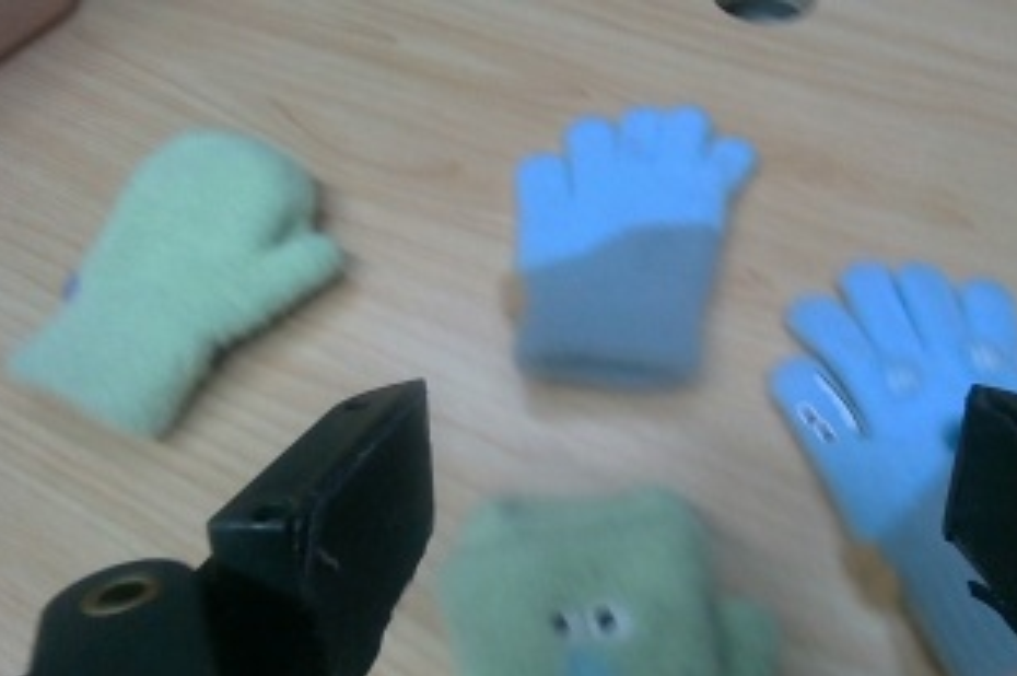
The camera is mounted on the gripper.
What is the true length of the green glove @ x=211, y=254, not its size in pixels? Roughly is fine. Tell me briefly. close to 0.11 m
Compute the depth of the green glove @ x=211, y=254 in camera coordinates. Roughly is fine. Tell me briefly. About 0.23 m.
Along the viewing direction, how far away is the blue glove @ x=916, y=336? Roughly is fine. Tell me briefly. I'd estimate 0.23 m.
Using depth, how far is the blue glove @ x=916, y=336 from the green glove @ x=211, y=254? Roughly is fine. Tell me briefly. ~0.23 m
